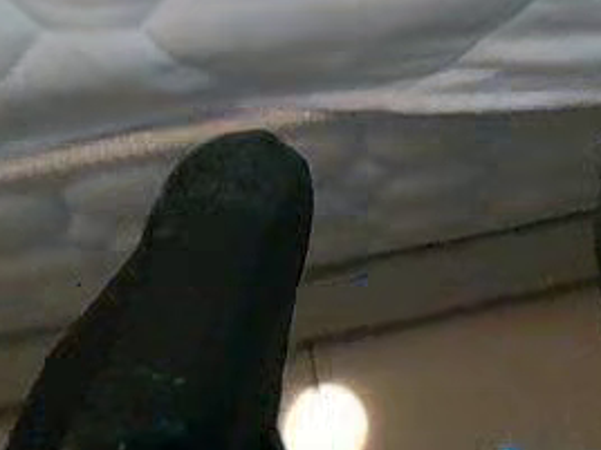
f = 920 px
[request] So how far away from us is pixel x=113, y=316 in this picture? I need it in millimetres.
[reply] Its depth is about 73 millimetres.
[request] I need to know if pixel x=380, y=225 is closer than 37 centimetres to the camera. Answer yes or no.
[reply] no
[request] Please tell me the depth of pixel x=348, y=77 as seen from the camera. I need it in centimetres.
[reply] 35.5 centimetres or so.
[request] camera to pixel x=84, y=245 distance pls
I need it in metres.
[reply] 0.444 metres.
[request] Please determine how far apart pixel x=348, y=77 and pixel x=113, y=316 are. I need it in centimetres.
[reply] Roughly 29.1 centimetres.
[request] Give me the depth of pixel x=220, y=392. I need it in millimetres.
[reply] Close to 66 millimetres.
